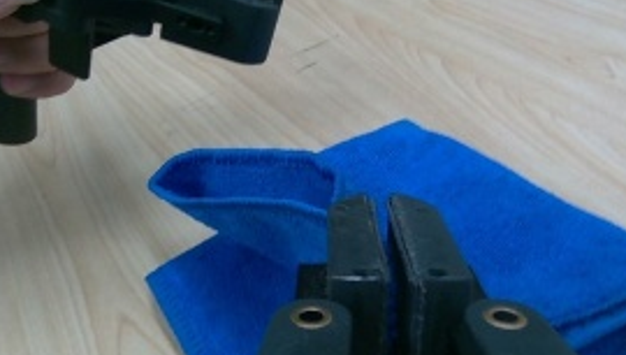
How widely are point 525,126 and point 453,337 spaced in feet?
0.720

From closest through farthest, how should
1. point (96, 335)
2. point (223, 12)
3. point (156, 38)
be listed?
point (223, 12) < point (96, 335) < point (156, 38)

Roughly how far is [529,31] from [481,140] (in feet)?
0.384

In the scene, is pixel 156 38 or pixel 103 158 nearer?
pixel 103 158

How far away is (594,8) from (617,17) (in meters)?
0.018

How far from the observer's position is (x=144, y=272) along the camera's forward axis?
24.0 cm

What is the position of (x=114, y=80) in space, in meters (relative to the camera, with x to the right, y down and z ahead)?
(-0.147, -0.072, 0.386)

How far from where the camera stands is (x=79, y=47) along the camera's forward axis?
19.9 cm

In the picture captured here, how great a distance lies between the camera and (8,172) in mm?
323

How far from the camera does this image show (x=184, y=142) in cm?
31.0

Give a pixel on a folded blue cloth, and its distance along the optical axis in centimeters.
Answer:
[527, 228], 18.3 centimeters

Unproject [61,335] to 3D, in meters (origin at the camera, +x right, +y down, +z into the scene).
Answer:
(-0.110, 0.069, 0.222)

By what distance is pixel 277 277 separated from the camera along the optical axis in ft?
0.654

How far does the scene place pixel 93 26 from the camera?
18.7 centimetres

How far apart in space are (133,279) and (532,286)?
0.174m

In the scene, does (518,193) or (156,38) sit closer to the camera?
(518,193)

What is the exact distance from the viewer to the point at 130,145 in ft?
1.049

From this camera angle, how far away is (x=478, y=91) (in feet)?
0.959
